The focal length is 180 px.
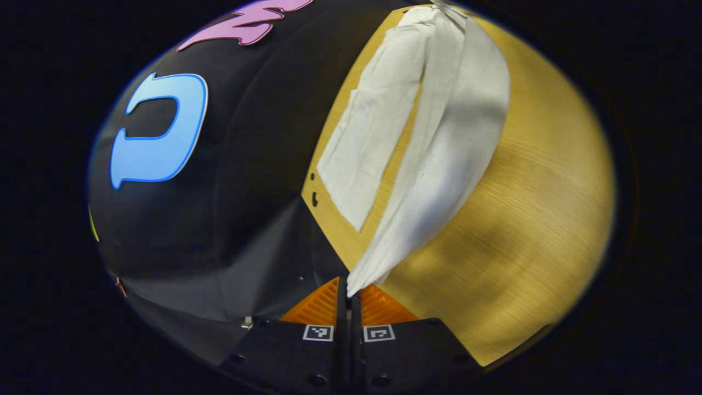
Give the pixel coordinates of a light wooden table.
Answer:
[537, 208]

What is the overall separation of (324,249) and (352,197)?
0.349 meters

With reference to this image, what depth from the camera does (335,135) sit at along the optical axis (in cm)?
40.6

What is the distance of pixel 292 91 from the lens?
328 millimetres

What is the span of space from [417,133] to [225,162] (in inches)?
15.72

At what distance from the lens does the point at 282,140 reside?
0.407m

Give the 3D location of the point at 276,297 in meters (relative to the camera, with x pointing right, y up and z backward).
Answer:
(-0.243, -0.356, -0.459)

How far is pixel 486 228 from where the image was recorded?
0.469 feet

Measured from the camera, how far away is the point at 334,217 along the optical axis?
39.1 centimetres

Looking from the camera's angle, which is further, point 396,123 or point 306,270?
point 306,270

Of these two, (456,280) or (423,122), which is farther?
(423,122)

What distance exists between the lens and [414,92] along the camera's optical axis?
0.725ft

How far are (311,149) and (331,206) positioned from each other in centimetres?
22.0

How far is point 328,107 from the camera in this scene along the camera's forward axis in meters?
0.432

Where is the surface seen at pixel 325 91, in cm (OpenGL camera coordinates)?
(-6.9, 33.8, -38.8)

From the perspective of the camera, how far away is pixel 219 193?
34.9 centimetres

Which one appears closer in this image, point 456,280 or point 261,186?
point 456,280

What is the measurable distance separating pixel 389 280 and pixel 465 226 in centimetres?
15.0
